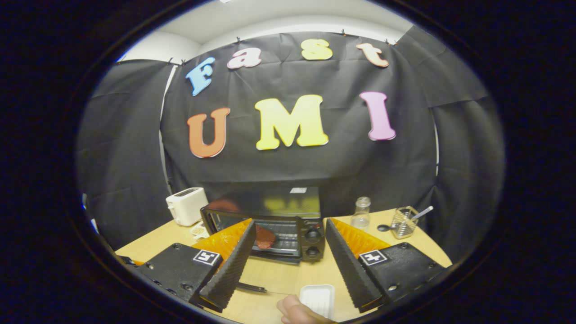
The spot at pixel x=285, y=76 is how far from the camera in inches? A rough figure will do. Number only.
Answer: 27
What's the camera's distance to the spot at pixel x=365, y=208 in inches? A rough figure will do. Number only.
Answer: 14
The food at x=264, y=238 — depth in inches? A rough figure will do. Number only.
Answer: 16
Checking: how far is the spot at pixel x=218, y=182 from my camera right now in inches? A rough figure will do. Number only.
Answer: 29
Range to the spot at pixel x=223, y=155 in inches? A rough figure will do. Number only.
Answer: 28
Can you tell how far the spot at pixel x=254, y=182 is from the camera in inches? A rough figure will do. Number only.
Answer: 29
How far does the camera sit from the spot at pixel x=302, y=112 in inches? A rough figure will do. Number only.
Answer: 27
Tell me how far it is between the food at x=264, y=238 and the spot at pixel x=302, y=112. Answer in inches. A rough figure will do. Number only.
Answer: 26
